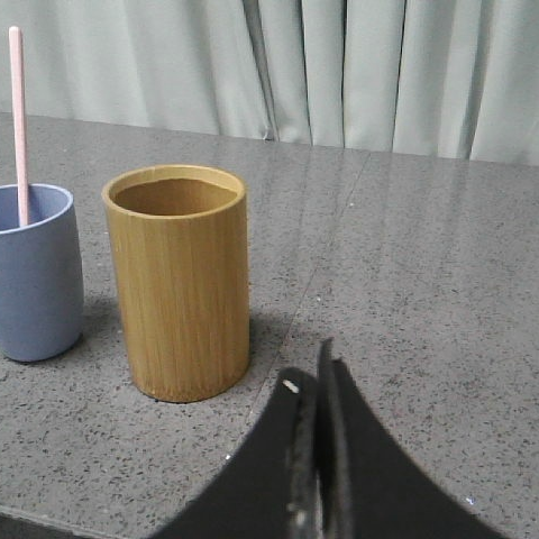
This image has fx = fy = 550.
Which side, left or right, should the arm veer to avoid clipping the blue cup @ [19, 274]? right
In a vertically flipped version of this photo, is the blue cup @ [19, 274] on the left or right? left
